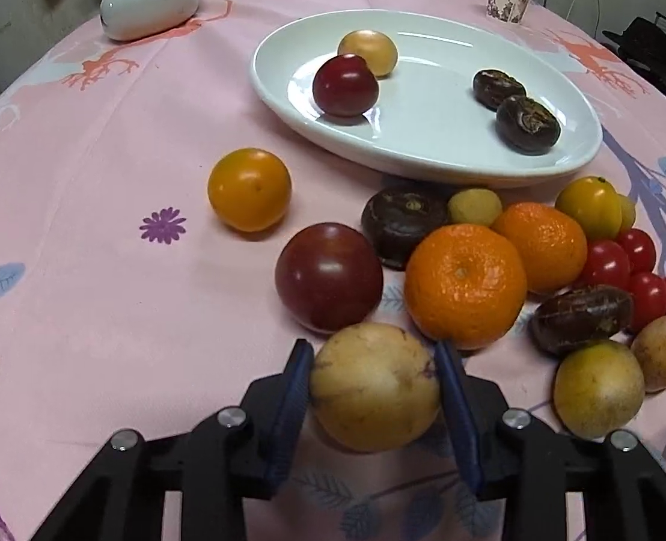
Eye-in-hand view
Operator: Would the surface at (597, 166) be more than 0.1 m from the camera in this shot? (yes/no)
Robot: yes
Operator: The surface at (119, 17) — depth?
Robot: 0.315 m
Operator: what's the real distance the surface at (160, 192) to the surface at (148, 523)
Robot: 0.169 m
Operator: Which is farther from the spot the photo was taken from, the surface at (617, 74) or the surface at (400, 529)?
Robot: the surface at (617, 74)
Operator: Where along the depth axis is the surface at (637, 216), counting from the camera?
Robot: 0.189 m
